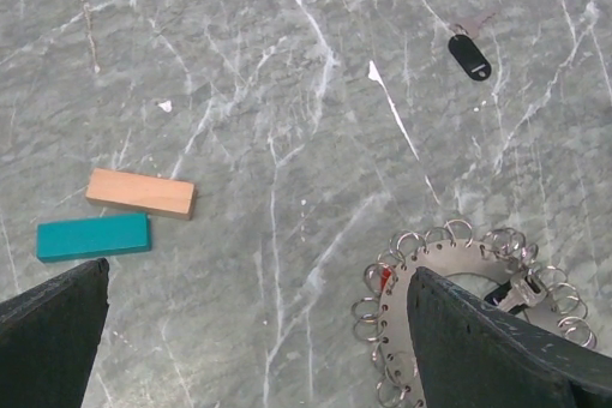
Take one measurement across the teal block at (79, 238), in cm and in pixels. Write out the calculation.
Physical size ~ 7.8 cm
Edge pixels: (36, 243), (149, 231)
Size in pixels = sqrt((149 - 36)**2 + (243 - 231)**2) = 114 px
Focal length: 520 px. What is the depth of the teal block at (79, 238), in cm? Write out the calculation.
Distance from the camera = focal length * physical size / size in pixels = 520 * 7.8 / 114 = 35.6 cm
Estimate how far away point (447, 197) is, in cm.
40.6
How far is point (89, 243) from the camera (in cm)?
36.1
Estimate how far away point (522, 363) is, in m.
0.081
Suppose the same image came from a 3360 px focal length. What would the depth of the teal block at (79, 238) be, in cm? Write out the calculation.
Distance from the camera = focal length * physical size / size in pixels = 3360 * 7.8 / 114 = 229.9 cm
